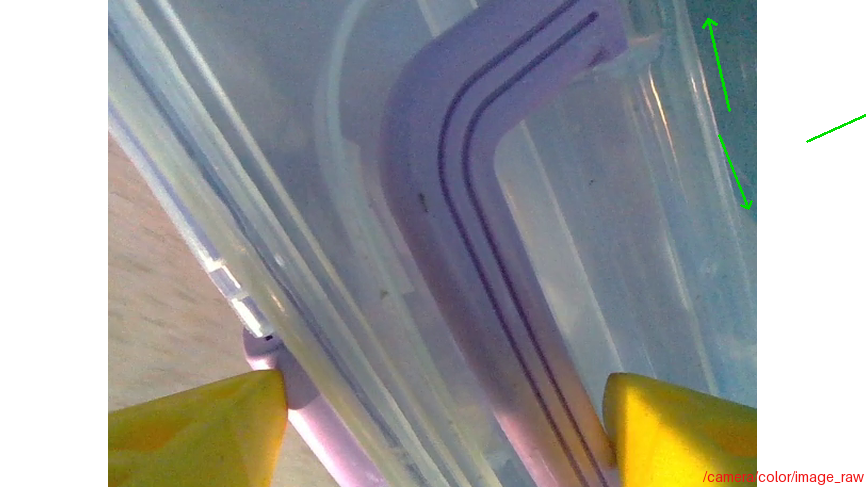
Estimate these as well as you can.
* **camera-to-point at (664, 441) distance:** 67 mm
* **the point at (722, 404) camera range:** 73 mm
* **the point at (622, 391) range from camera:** 82 mm
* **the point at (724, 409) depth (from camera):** 71 mm
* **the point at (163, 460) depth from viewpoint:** 58 mm
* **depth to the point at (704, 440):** 63 mm
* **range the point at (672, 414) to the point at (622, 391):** 13 mm
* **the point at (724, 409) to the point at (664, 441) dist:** 14 mm
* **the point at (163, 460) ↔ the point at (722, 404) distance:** 90 mm
